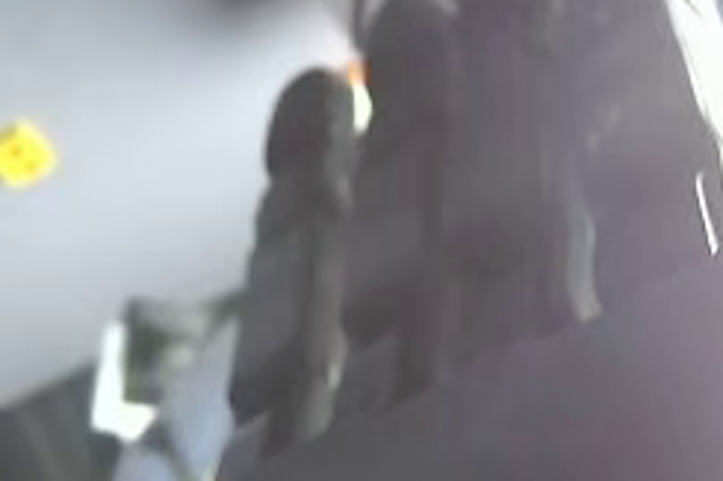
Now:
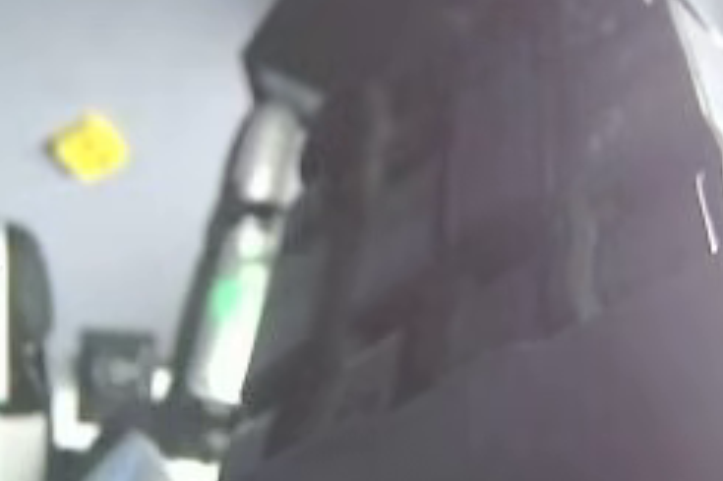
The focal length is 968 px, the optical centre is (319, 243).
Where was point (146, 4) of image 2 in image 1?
[76, 19]
